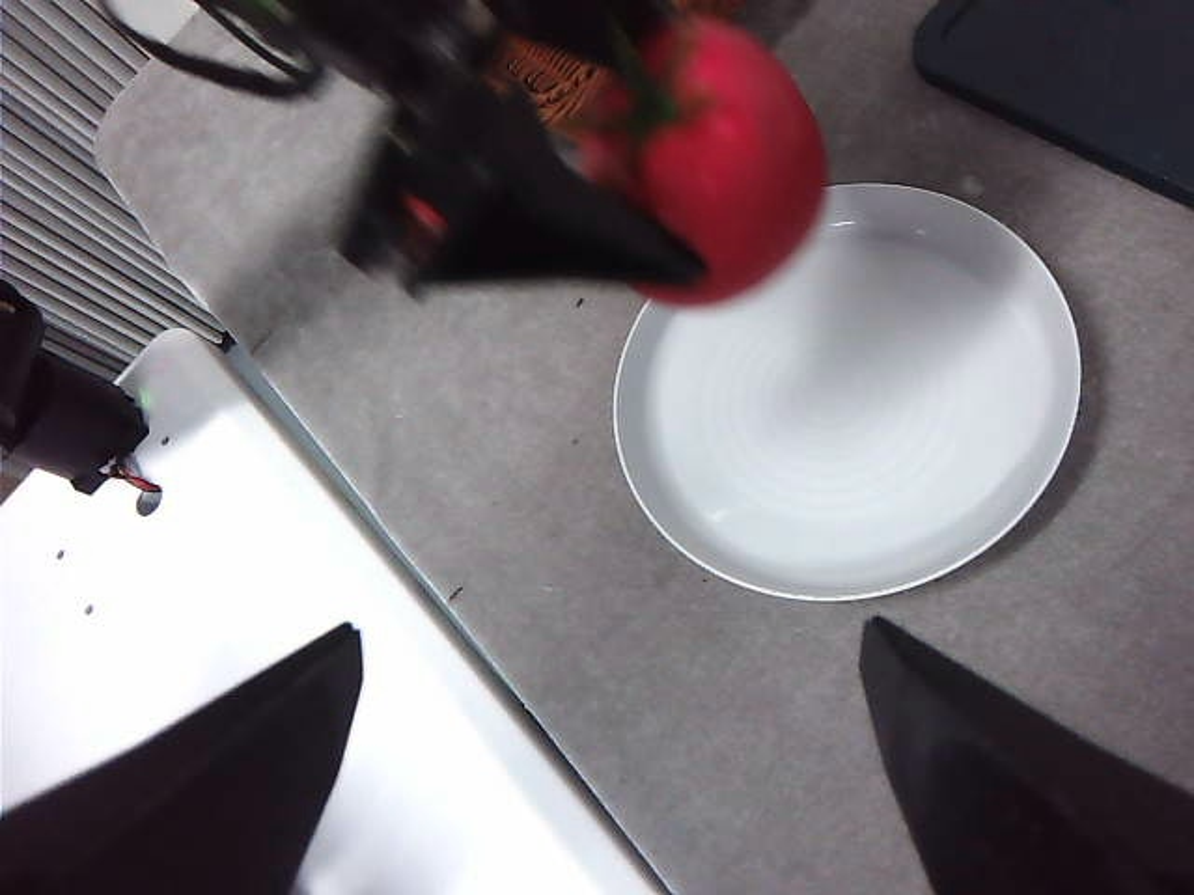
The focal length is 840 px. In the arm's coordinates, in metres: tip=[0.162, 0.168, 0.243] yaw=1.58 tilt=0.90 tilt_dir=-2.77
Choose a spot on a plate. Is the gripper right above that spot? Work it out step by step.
Plate: pixel (834, 433)
Where the gripper would land: (858, 774)
Gap right in the picture: about 0.007 m (measured parallel to the ground, though from here the point appears left of the landing spot)
Gap up in the picture: about 0.132 m
Picture right, in the arm's axes = (cos(yaw), sin(yaw)) = (cos(1.58), sin(1.58)) = (-0.009, 1.000)
Picture up, in the arm's axes = (-sin(yaw), cos(yaw)) = (-1.000, -0.009)
Move = gap right * picture right + gap up * picture up = 0.007 * (-0.009, 1.000) + 0.132 * (-1.000, -0.009) = (-0.132, 0.006) m
New position = tip + move = (0.162, 0.168) + (-0.132, 0.006) = (0.030, 0.174) m
Length of the move = sqrt((-0.132)^2 + 0.006^2) = 0.132 m
Lined up (within 0.02 m)? 0.132 >= 0.02, so no
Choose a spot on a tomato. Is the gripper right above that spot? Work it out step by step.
Tomato: pixel (719, 159)
Where the gripper would land: (858, 774)
Gap right in the picture: about 0.005 m (measured parallel to the ground, though from here the point appears left of the landing spot)
Gap up in the picture: about 0.140 m
Picture right, in the arm's axes = (cos(yaw), sin(yaw)) = (cos(1.58), sin(1.58)) = (-0.009, 1.000)
Picture up, in the arm's axes = (-sin(yaw), cos(yaw)) = (-1.000, -0.009)
Move = gap right * picture right + gap up * picture up = 0.005 * (-0.009, 1.000) + 0.140 * (-1.000, -0.009) = (-0.140, 0.004) m
New position = tip + move = (0.162, 0.168) + (-0.140, 0.004) = (0.022, 0.172) m
Length of the move = sqrt((-0.140)^2 + 0.004^2) = 0.140 m
Lined up (within 0.02 m)? 0.140 >= 0.02, so no
